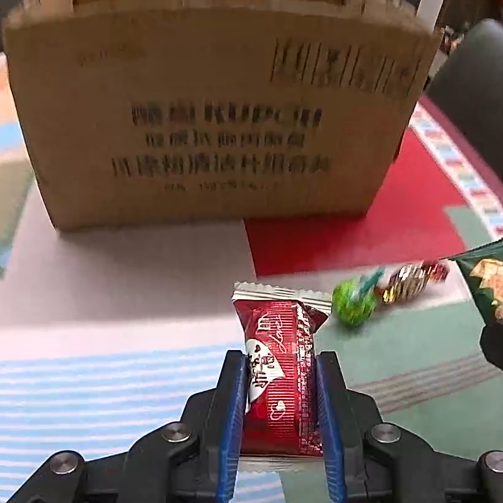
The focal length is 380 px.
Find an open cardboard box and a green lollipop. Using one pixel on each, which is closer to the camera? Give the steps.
Open cardboard box: pixel (218, 109), depth ≈ 18.4 cm
Green lollipop: pixel (355, 303), depth ≈ 21.3 cm
Comparison: 18.4 < 21.3
Closer to the camera: open cardboard box
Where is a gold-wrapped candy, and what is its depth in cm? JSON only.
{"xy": [410, 278], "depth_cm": 23.1}
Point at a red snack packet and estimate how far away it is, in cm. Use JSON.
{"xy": [282, 385], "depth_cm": 10.9}
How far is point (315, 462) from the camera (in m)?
0.11
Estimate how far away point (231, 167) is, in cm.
21.9
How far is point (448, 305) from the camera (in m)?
0.25
